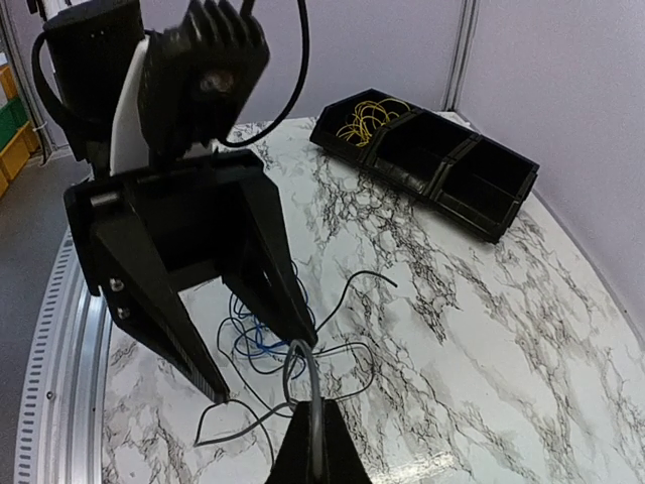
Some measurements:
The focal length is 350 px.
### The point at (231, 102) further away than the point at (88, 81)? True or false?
false

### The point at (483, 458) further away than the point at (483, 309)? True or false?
false

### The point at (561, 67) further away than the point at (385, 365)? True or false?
true

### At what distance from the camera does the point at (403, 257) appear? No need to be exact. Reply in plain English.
In camera coordinates, the point at (403, 257) has a depth of 45 cm.

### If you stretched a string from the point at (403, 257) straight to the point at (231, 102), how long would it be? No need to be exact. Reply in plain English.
The actual distance between the point at (403, 257) and the point at (231, 102) is close to 38 cm.

